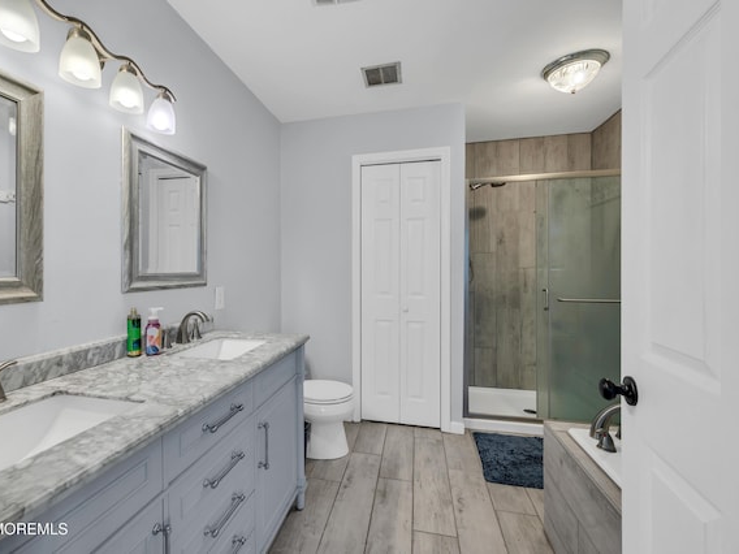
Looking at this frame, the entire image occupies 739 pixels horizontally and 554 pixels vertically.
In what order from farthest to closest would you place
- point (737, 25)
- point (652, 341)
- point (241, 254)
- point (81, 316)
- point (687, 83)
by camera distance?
point (241, 254) > point (81, 316) > point (652, 341) > point (687, 83) > point (737, 25)

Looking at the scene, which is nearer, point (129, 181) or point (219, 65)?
point (129, 181)

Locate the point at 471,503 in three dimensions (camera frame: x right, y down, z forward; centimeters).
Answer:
(53, 120, 178)

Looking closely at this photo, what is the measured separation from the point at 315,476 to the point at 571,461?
4.47 feet

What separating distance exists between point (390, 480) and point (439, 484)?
276 mm

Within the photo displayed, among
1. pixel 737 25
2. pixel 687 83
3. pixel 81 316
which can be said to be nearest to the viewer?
pixel 737 25

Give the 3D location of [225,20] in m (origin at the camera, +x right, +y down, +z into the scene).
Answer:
(-0.74, -1.31, 1.65)

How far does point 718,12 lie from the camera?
0.57 metres

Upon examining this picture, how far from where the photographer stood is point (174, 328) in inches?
59.9

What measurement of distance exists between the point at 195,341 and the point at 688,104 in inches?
72.1

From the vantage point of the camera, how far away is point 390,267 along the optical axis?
2644mm

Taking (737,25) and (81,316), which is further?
(81,316)

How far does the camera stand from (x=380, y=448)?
2295 mm

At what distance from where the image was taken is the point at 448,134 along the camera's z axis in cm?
254

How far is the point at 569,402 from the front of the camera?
8.44 feet

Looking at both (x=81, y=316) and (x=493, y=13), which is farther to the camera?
(x=493, y=13)

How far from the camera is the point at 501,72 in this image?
217cm

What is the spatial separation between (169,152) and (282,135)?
1.44 m

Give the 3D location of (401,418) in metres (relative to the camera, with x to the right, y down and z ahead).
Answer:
(0.24, 1.12, 2.63)

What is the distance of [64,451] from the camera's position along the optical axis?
61 cm

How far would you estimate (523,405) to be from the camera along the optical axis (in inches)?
120

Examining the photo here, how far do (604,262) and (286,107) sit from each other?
8.77ft

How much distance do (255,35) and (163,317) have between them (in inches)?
61.8
